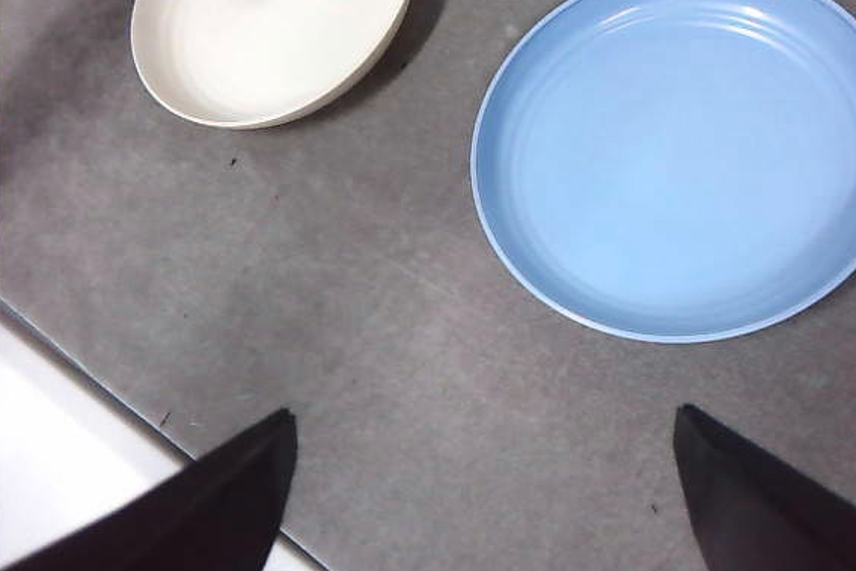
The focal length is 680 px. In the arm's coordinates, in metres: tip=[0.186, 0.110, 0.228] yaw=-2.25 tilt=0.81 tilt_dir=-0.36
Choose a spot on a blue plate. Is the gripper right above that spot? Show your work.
Blue plate: at (689, 158)
Where the gripper would land: (625, 499)
Error right in the image ≈ 0.044 m
Error up in the image ≈ 0.162 m
Image right, in the arm's axes = (cos(yaw), sin(yaw)) = (cos(-2.25), sin(-2.25)) = (-0.628, -0.778)
Image up, in the arm's axes = (-sin(yaw), cos(yaw)) = (0.778, -0.628)
Move = error right × image right + error up × image up = 0.044 × (-0.628, -0.778) + 0.162 × (0.778, -0.628) = (0.098, -0.136) m
New position = tip + move = (0.186, 0.110) + (0.098, -0.136) = (0.284, -0.026) m
Distance to move = √(0.098² + (-0.136)²) = 0.168 m
Lined up (within 0.02 m)? 0.168 ≥ 0.02, so no
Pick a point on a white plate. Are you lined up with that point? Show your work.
White plate: at (259, 23)
Where the gripper would land: (625, 499)
Error right in the image ≈ -0.211 m
Error up in the image ≈ 0.291 m
Image right, in the arm's axes = (cos(yaw), sin(yaw)) = (cos(-2.25), sin(-2.25)) = (-0.628, -0.778)
Image up, in the arm's axes = (-sin(yaw), cos(yaw)) = (0.778, -0.628)
Move = error right × image right + error up × image up = -0.211 × (-0.628, -0.778) + 0.291 × (0.778, -0.628) = (0.359, -0.019) m
New position = tip + move = (0.186, 0.110) + (0.359, -0.019) = (0.545, 0.091) m
Distance to move = √(0.359² + (-0.019)²) = 0.360 m
Lined up (within 0.02 m)? 0.360 ≥ 0.02, so no
